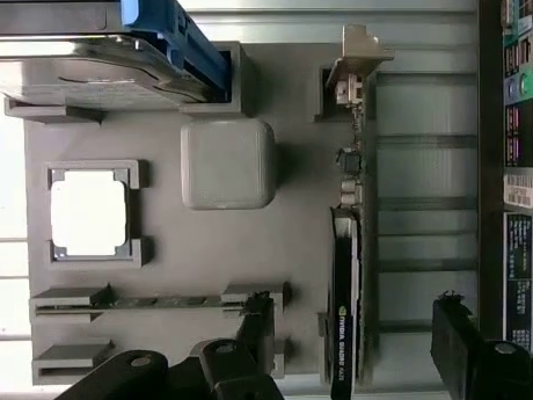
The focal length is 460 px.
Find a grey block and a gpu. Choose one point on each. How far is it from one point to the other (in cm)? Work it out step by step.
Grey block: at (227, 164), depth ≈ 14.4 cm
Gpu: at (343, 280), depth ≈ 21.2 cm
Offset across the image ≈ 6.5 cm
Depth offset = 21.2 - 14.4 = 6.8 cm
Distance = sqrt(offset across the image^2 + depth offset^2) = sqrt(6.5^2 + 6.8^2) = 9.4 cm
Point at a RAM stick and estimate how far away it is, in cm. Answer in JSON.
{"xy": [157, 299], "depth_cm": 27.6}
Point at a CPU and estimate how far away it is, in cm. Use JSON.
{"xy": [89, 215], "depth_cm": 26.7}
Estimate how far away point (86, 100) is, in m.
0.22
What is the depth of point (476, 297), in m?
0.29
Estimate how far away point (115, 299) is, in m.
0.28
